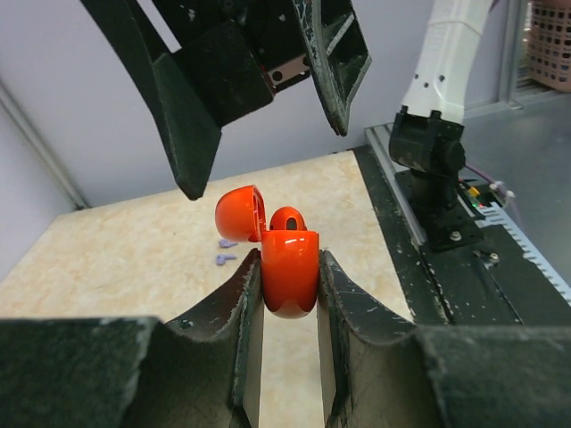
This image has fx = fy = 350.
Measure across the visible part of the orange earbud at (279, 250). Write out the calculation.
True size: about 4.9 cm
Endpoints: (240, 188), (314, 305)
Size in the image = sqrt((314 - 240)^2 + (305 - 188)^2) = 138 px
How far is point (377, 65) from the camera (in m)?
0.706
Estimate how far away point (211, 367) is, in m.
0.052
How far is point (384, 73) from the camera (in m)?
0.716
